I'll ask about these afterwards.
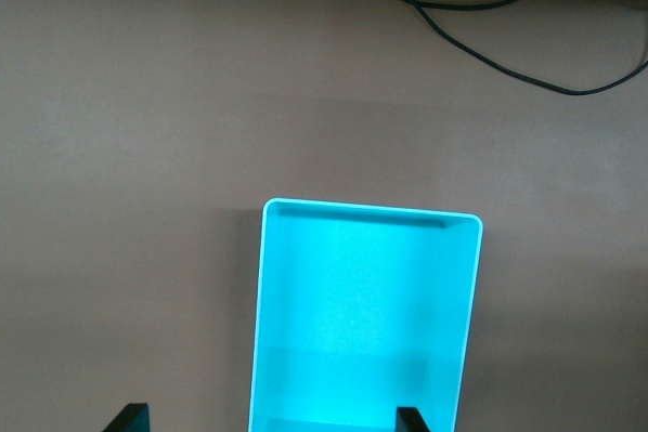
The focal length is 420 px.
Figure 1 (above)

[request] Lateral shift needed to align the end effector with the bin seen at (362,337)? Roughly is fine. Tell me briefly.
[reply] Around 10 cm to the right.
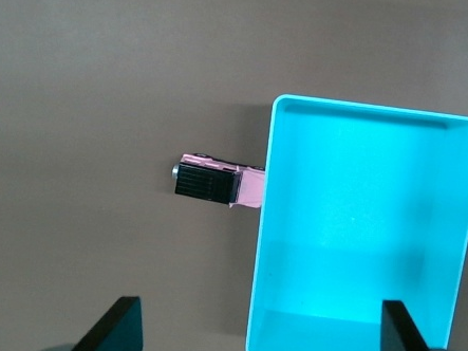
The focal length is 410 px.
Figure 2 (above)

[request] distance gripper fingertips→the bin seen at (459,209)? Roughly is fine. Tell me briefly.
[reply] The bin seen at (459,209) is 36 cm away.
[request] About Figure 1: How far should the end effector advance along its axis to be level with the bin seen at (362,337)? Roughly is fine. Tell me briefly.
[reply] It's 40 cm.
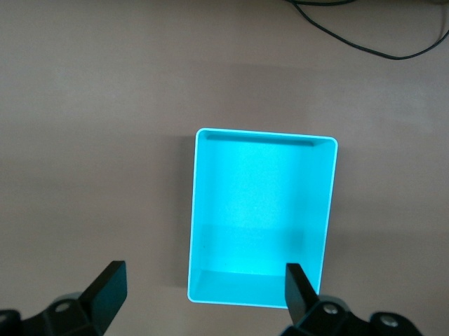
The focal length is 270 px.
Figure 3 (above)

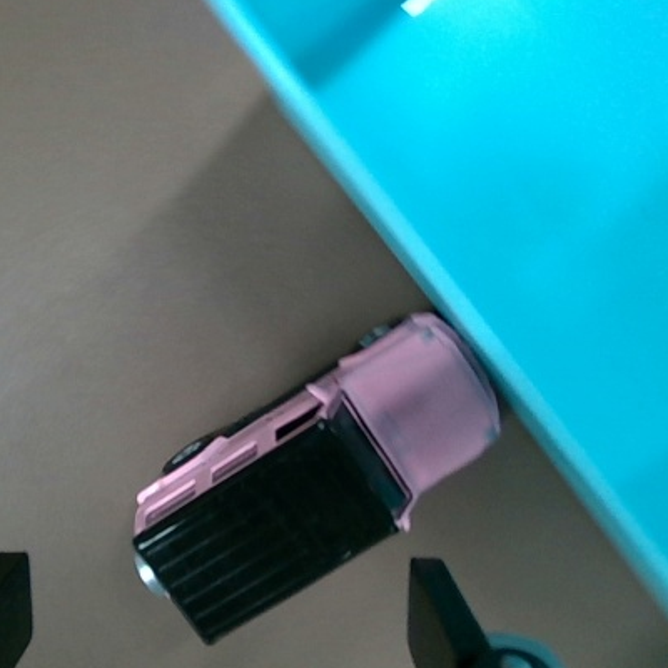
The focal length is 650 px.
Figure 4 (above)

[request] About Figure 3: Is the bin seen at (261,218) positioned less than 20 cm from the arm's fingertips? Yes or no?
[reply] no
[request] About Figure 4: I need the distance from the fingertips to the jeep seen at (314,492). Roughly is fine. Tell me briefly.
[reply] approx 4 cm
